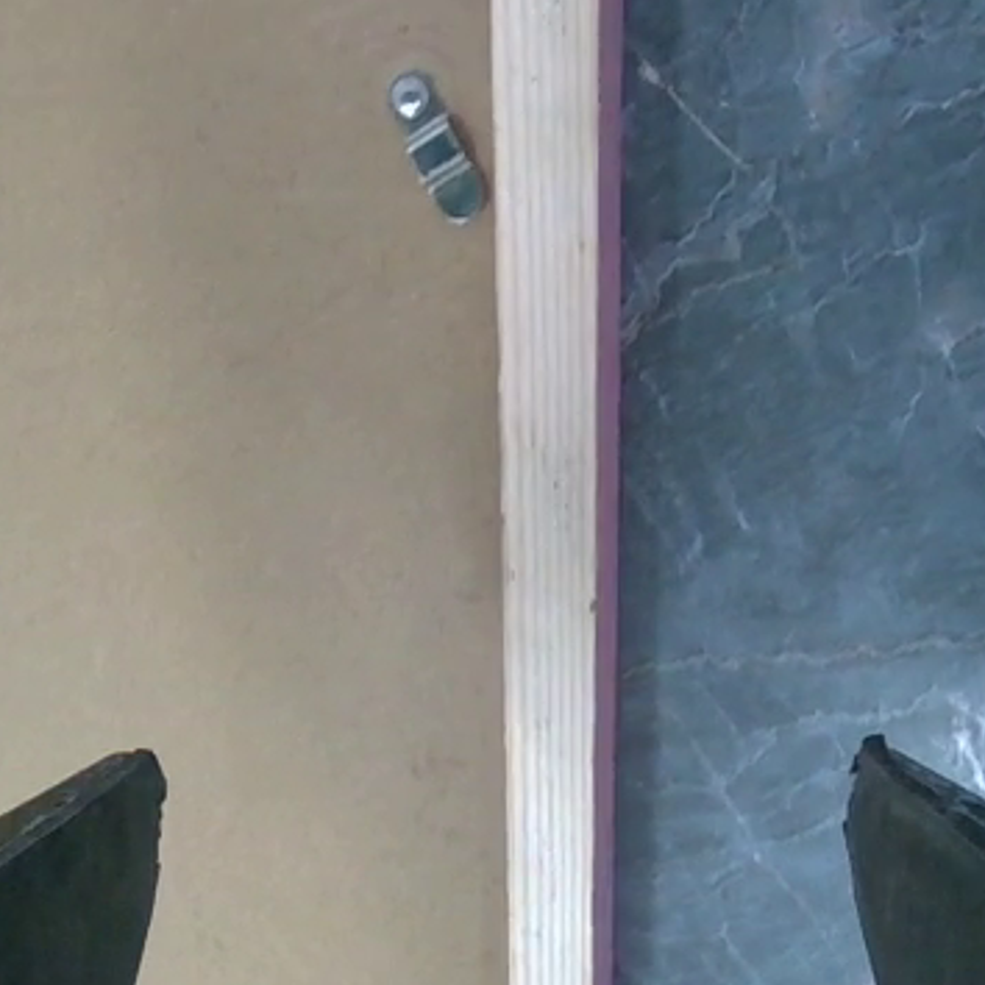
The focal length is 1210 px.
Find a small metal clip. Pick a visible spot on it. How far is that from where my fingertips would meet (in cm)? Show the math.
Where the fingertips would meet: pixel (501, 777), depth: about 15.0 cm
Small metal clip: pixel (435, 143), depth: about 18.8 cm
Forward = object depth - fingertip depth = 18.8 - 15.0 = 3.8 cm
Right of the fingertips: about -1.1 cm
Down from the fingertips: about -9.5 cm
Distance = sqrt(forward^2 + right^2 + down^2) = sqrt(3.8^2 + (-1.1)^2 + (-9.5)^2) = 10.3 cm
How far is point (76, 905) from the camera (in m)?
0.118
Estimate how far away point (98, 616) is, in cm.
23.5
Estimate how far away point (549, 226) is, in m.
0.174
